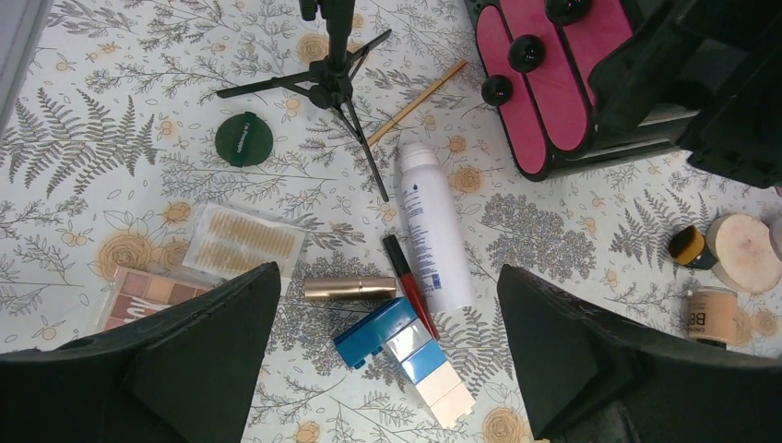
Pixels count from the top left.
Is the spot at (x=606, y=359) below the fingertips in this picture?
yes
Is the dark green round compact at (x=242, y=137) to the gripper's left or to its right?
left
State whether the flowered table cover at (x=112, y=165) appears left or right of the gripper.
left
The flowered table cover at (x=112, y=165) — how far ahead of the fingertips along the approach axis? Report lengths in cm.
18.2
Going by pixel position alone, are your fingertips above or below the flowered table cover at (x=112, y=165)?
below
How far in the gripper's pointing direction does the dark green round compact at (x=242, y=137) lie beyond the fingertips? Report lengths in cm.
21.3
